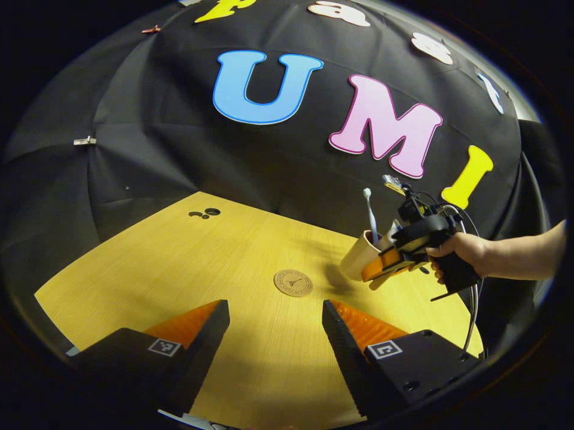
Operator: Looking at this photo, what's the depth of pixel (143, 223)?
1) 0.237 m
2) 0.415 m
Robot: 2)
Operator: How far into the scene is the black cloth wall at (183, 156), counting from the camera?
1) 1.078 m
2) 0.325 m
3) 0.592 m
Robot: 3)
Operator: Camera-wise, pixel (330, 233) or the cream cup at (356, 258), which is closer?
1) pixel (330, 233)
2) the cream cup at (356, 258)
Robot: 2)
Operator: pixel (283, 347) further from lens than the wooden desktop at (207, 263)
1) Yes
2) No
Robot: 2)
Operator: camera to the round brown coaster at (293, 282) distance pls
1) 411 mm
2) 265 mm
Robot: 1)
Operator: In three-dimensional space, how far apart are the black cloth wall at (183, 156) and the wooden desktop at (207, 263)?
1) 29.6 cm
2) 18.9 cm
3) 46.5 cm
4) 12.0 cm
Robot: 3)
